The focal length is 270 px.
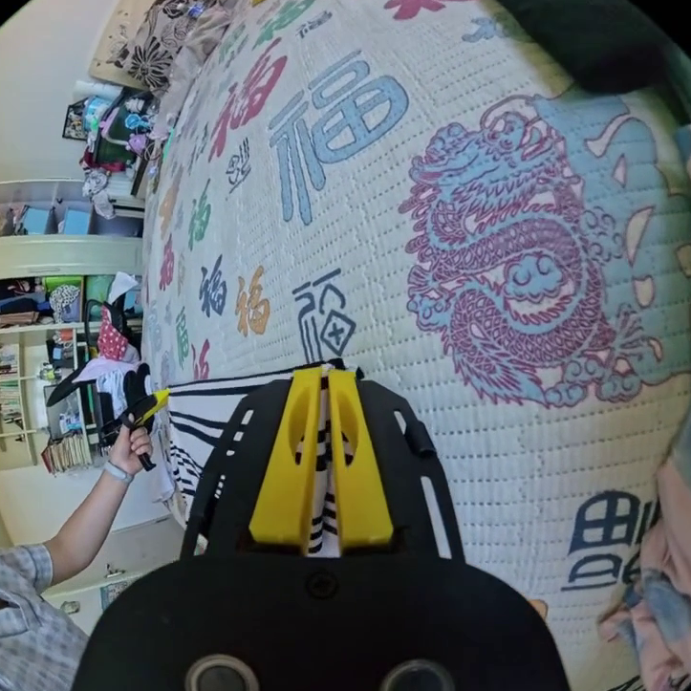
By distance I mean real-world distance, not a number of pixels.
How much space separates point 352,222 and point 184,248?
36.3cm

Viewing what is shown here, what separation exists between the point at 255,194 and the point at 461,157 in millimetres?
199

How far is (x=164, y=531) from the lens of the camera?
1.862 metres

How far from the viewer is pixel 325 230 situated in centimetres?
17.7

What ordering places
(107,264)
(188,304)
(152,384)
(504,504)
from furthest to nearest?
(107,264), (152,384), (188,304), (504,504)

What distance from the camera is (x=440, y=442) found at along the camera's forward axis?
12.7cm

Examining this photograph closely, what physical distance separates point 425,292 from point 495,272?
3.6 cm

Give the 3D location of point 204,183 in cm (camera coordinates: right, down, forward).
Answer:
(-20.9, -25.6, 34.1)

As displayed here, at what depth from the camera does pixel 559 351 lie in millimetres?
93

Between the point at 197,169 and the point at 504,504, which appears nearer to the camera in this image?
the point at 504,504

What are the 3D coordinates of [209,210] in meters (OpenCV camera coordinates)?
(-0.178, -0.187, 0.314)

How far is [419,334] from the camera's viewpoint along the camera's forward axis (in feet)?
0.447

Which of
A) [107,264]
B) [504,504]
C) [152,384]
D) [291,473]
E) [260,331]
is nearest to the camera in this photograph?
[291,473]

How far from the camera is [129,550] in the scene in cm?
145.8

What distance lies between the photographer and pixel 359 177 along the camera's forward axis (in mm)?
158

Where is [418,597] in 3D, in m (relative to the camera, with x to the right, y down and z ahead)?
(0.015, 0.048, 0.037)

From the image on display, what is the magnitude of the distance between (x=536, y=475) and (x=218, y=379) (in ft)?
1.011

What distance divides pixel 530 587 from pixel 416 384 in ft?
0.437

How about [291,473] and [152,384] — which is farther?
[152,384]

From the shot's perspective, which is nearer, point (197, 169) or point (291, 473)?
point (291, 473)

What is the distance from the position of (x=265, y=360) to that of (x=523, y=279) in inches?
7.80

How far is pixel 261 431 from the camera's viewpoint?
83 mm

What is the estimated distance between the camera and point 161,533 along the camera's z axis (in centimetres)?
181.8
